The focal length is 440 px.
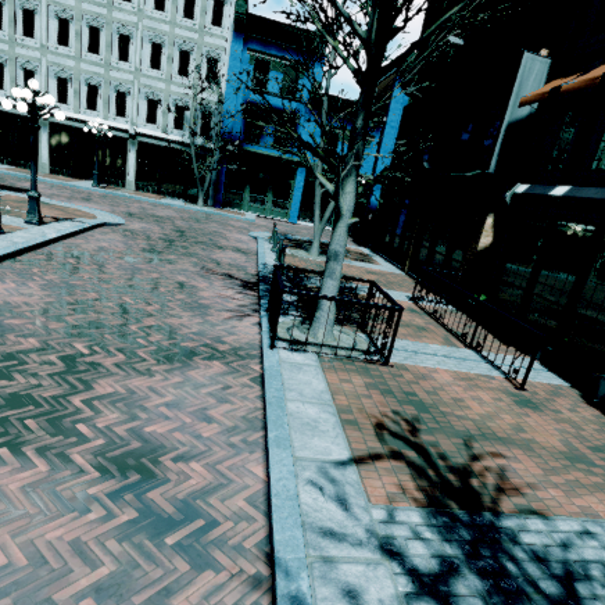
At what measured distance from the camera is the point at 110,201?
22.8m

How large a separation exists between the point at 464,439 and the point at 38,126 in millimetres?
13088

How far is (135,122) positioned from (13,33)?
733 cm

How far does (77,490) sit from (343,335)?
18.6ft

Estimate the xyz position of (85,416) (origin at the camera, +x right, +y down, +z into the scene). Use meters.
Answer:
(-2.28, 1.23, 4.72)

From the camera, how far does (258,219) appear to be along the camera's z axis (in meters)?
29.0

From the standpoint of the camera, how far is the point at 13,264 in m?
9.55

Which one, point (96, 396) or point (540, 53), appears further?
point (540, 53)

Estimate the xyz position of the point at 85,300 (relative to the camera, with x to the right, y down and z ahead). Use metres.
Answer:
(-3.89, 0.01, 8.24)

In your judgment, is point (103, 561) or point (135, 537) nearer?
point (103, 561)

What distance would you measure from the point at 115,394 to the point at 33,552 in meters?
2.33

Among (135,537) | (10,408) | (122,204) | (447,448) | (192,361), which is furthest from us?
(122,204)

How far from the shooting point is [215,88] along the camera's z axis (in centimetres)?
2766

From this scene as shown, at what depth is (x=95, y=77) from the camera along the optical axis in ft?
91.8

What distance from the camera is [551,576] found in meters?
3.38

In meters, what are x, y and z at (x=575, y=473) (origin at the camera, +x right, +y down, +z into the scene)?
(3.31, 2.09, 5.07)

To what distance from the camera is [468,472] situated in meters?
4.71

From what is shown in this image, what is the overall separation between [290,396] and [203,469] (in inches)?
68.7

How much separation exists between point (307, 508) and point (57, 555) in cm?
186

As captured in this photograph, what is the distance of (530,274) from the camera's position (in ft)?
36.7

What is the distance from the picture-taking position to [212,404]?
17.8ft

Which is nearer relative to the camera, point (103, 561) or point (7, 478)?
point (103, 561)

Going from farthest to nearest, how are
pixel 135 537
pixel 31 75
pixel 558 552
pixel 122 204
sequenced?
1. pixel 31 75
2. pixel 122 204
3. pixel 558 552
4. pixel 135 537
